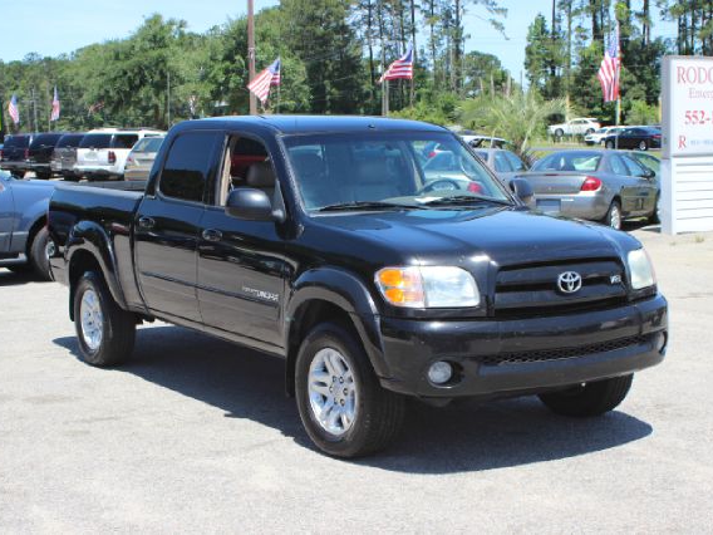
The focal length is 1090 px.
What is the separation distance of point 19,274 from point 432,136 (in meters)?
9.52

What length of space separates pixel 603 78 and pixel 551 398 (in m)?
31.4

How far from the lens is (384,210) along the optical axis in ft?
20.8

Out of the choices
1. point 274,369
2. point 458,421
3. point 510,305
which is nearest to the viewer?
point 510,305

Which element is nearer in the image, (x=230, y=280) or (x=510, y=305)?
(x=510, y=305)

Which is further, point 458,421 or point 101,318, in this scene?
point 101,318

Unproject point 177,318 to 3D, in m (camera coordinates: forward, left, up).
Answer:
(7.42, 1.22, -0.35)

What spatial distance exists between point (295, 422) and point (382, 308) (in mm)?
1544

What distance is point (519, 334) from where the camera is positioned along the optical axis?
5.34 meters

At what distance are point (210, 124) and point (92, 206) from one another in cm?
162

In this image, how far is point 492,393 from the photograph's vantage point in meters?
5.41

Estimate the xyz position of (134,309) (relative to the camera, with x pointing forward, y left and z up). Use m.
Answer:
(8.00, 1.63, -0.31)

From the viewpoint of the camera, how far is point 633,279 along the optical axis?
19.3 feet

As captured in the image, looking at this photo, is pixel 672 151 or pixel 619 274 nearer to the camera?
pixel 619 274

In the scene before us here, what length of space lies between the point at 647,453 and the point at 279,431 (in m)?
2.10

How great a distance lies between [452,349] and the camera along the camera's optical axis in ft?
17.3

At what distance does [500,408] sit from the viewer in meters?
6.95

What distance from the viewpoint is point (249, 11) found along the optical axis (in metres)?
34.6

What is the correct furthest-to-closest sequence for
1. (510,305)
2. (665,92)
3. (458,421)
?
(665,92) > (458,421) > (510,305)

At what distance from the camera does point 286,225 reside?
623 cm

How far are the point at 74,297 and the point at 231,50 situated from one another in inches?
2806

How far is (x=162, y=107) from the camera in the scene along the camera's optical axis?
73992mm

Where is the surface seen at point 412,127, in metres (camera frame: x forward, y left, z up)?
(7.15, -0.37, 0.92)
